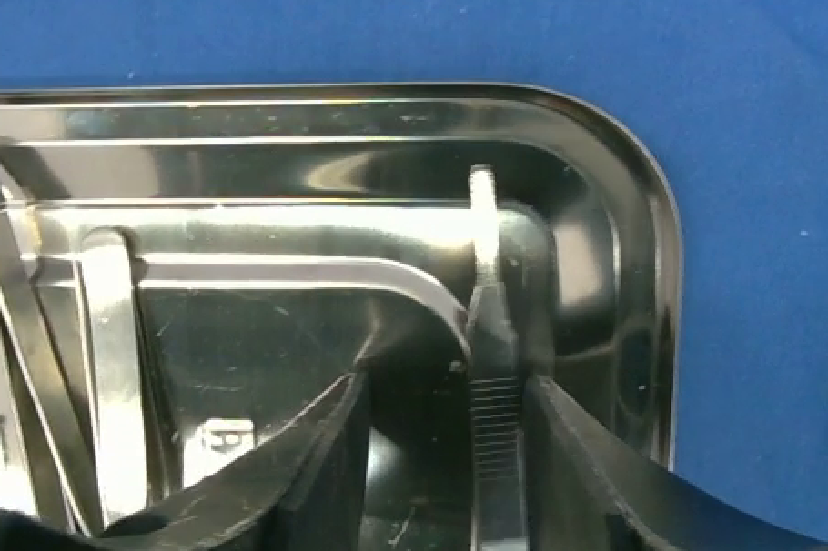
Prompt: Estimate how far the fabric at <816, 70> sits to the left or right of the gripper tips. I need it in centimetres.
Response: right 7.2 centimetres

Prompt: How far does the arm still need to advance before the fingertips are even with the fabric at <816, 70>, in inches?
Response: 1.7 inches

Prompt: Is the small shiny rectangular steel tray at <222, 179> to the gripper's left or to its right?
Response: left

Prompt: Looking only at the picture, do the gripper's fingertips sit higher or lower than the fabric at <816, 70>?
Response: lower

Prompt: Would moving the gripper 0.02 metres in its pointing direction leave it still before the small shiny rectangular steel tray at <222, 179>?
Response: yes

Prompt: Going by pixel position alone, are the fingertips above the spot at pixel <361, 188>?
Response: no

